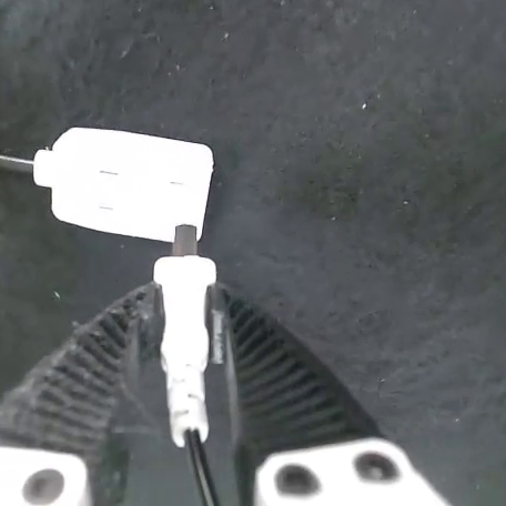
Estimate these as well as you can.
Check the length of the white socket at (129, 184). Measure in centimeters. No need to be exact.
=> 6 centimetres
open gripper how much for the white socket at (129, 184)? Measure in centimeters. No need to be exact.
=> 3 centimetres
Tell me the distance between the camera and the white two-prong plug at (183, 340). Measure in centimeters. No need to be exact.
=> 12 centimetres
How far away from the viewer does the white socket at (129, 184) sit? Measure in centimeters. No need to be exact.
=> 16 centimetres
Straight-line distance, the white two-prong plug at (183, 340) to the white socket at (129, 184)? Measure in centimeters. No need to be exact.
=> 6 centimetres
